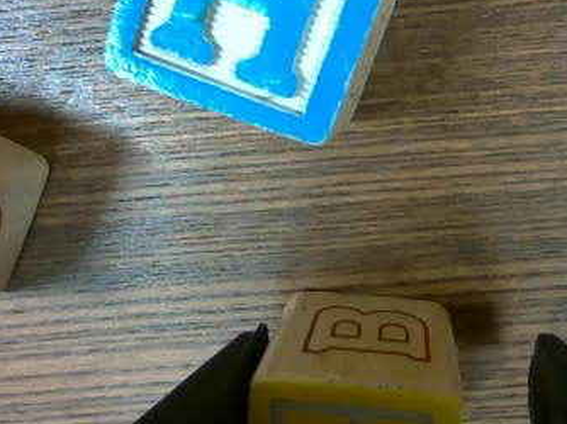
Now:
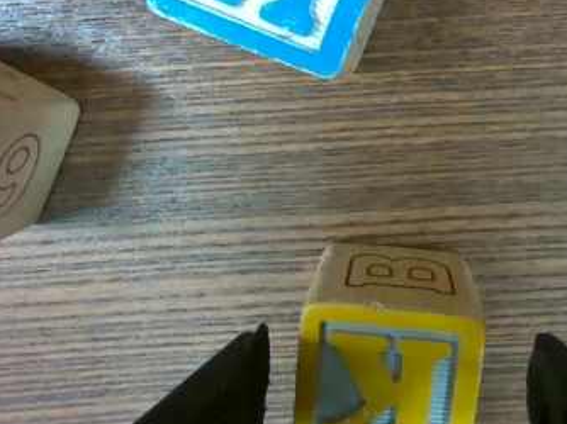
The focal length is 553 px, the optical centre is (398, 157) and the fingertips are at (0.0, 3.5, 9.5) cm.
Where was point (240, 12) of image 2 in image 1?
[212, 71]
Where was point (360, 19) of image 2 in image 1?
[352, 74]
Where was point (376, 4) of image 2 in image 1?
[370, 53]
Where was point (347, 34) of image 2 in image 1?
[337, 94]
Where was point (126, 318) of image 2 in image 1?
[106, 392]
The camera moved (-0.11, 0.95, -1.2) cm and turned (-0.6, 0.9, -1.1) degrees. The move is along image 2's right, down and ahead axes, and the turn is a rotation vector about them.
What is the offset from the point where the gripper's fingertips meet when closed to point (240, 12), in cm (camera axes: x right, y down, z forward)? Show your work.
In image 1: (212, 71)
Lens distortion: small
Without the rotation = (212, 71) rotated by (0.6, -0.9, 1.1) degrees = (204, 61)
Shift in y = 61 − 12 = 49 px
Pixels from centre = 61 − 157 = -96 px
Depth = (focal length × move down − pixels from centre × move ahead) ÷ shift = (553 × 0.95 − (-96) × (-1.2)) ÷ 49 = (525.35 − 115.2) ÷ 49 = 410.15 ÷ 49 = 8.4 cm
Right of the camera = (x − centre x) × depth ÷ focal length = (240 − 398) × 8.4 ÷ 553 = -2.4 cm
Down from the camera = (y − centre y) × depth ÷ focal length = (12 − 157) × 8.4 ÷ 553 = -2.2 cm
From the fingertips = (right, down, depth) − fingertips = (-2.4, -2.2, 8.4) − (0.0, 3.5, 9.5) = (-2.4, -5.7, -1.1) cm
Between the fingers? no
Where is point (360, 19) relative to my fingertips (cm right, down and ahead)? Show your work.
In image 1: (352, 74)
Lens distortion: small
Without the rotation = (352, 74) rotated by (0.6, -0.9, 1.1) degrees = (345, 67)
Shift in y = 67 − 19 = 48 px
Pixels from centre = 67 − 157 = -90 px
Depth = (focal length × move down − pixels from centre × move ahead) ÷ shift = (553 × 0.95 − (-90) × (-1.2)) ÷ 48 = (525.35 − 108) ÷ 48 = 417.35 ÷ 48 = 8.7 cm
Right of the camera = (x − centre x) × depth ÷ focal length = (360 − 398) × 8.7 ÷ 553 = -0.6 cm
Down from the camera = (y − centre y) × depth ÷ focal length = (19 − 157) × 8.7 ÷ 553 = -2.2 cm
From the fingertips = (right, down, depth) − fingertips = (-0.6, -2.2, 8.7) − (0.0, 3.5, 9.5) = (-0.6, -5.7, -0.8) cm
Between the fingers? no
